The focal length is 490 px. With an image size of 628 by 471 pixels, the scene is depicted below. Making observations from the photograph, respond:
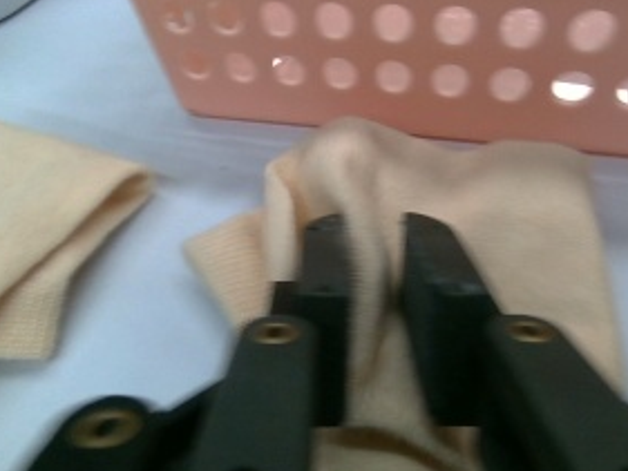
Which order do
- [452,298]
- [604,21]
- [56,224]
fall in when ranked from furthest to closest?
[56,224] > [604,21] > [452,298]

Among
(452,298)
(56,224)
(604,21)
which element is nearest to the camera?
(452,298)

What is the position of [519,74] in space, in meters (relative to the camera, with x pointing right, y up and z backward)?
(0.052, 0.041, -0.120)

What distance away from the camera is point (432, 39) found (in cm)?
11.9

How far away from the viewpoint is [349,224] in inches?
3.79

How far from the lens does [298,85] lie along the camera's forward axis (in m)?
0.14

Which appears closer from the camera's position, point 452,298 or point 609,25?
point 452,298

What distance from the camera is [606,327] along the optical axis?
89mm

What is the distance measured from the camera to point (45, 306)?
11.8 cm

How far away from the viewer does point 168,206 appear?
14.4 centimetres

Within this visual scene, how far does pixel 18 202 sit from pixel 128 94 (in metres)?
0.07

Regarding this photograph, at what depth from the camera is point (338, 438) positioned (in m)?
0.08

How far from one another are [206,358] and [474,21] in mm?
100

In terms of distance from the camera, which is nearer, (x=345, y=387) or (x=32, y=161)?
(x=345, y=387)

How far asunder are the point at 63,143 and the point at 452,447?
5.35 inches

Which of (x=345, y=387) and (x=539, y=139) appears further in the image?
(x=539, y=139)

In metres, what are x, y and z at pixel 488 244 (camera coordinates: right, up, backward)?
(0.036, -0.002, -0.098)

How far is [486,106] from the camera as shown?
0.13 metres

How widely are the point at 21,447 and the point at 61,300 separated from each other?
3.3cm

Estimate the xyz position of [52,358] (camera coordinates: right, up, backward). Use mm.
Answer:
(-62, -29, -117)

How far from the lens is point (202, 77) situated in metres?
0.15

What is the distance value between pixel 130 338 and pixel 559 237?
3.89 inches

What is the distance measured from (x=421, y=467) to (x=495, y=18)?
3.83 inches
